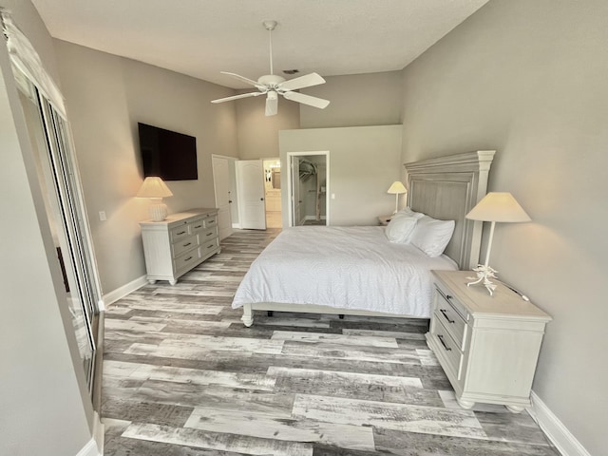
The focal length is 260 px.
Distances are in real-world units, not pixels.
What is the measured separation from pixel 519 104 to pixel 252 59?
3466 mm

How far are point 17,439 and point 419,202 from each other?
13.4ft

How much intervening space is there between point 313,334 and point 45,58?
368 centimetres

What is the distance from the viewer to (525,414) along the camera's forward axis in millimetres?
1720

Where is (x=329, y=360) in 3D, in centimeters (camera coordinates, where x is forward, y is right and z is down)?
(222, 22, 115)

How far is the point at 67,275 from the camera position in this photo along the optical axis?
2.16 m

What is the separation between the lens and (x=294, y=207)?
5645mm

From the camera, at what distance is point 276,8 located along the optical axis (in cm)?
251

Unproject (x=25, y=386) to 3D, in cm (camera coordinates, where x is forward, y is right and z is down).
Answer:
(115, -126, 71)

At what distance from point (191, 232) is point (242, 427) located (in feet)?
10.6

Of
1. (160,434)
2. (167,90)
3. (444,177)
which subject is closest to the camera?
(160,434)

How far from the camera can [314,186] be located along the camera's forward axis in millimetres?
9078

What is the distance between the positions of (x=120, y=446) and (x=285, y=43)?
422 centimetres

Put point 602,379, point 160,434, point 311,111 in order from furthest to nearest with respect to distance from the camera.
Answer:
point 311,111, point 160,434, point 602,379

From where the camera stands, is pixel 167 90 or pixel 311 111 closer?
pixel 167 90

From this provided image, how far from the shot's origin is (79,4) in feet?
7.58

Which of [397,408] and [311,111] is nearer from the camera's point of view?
[397,408]

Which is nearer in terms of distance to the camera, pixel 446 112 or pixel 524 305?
pixel 524 305

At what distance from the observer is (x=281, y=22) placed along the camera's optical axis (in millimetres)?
2799

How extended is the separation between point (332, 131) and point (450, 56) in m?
2.26

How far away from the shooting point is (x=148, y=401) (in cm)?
185

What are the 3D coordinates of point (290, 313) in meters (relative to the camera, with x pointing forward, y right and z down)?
(2.99, -0.16, 0.99)

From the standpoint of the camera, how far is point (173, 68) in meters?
4.23
